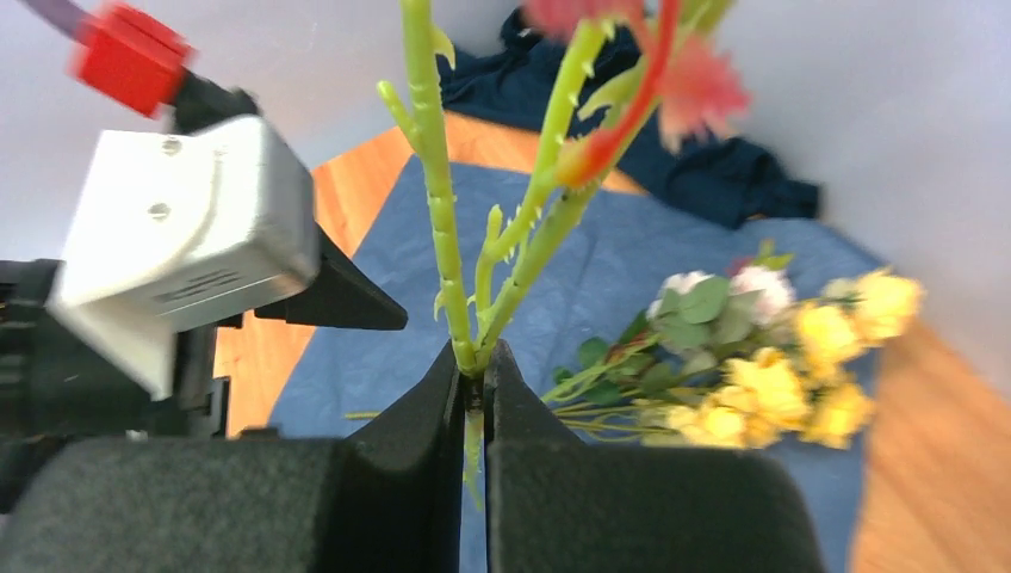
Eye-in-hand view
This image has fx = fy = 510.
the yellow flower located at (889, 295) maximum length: 5 cm
